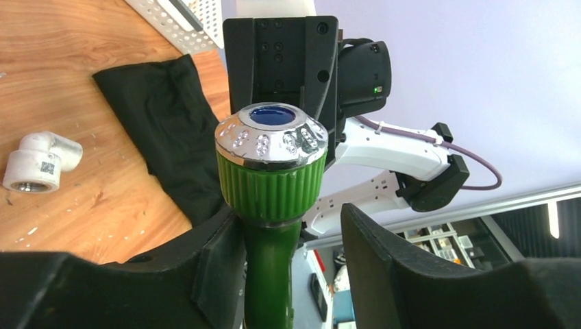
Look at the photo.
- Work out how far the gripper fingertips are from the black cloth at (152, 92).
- That's about 0.41 meters.
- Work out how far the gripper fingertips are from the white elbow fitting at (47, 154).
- That's about 0.25 meters.
